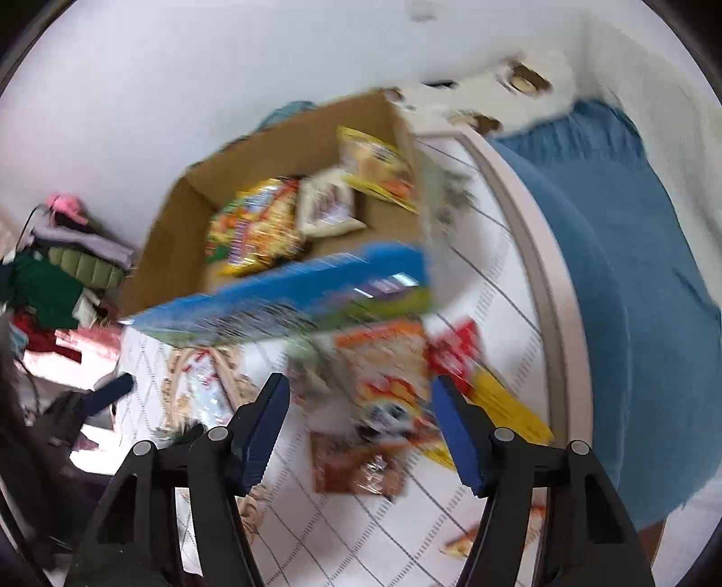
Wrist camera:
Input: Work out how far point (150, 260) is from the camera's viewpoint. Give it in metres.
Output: 0.282 m
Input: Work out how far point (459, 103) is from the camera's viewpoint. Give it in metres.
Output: 0.707 m
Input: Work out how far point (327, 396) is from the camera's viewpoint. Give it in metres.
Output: 0.246 m
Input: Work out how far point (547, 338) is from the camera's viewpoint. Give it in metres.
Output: 0.197 m
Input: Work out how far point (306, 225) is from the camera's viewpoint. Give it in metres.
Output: 0.286 m
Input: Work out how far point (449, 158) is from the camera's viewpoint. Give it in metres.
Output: 0.311 m
